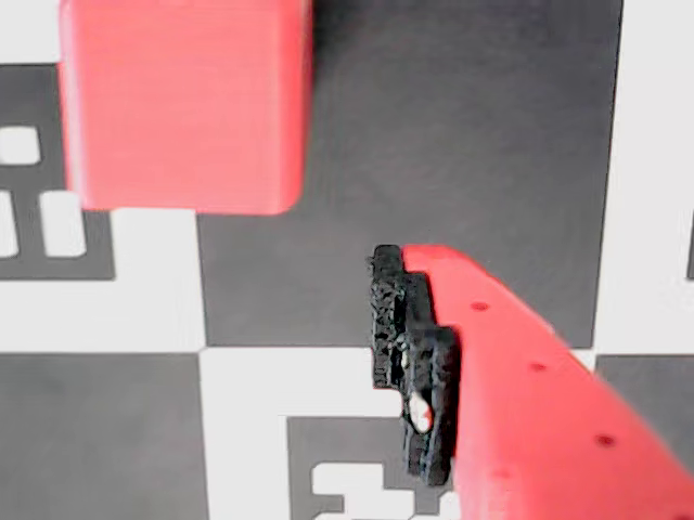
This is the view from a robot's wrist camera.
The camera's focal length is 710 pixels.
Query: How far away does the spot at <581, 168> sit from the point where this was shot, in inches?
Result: 6.3 in
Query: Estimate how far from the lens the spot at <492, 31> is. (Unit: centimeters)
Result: 15.1 cm
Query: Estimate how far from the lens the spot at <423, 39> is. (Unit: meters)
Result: 0.152 m
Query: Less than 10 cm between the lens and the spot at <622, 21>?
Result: no
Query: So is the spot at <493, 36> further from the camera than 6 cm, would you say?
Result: yes
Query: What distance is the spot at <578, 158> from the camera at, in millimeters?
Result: 160 mm
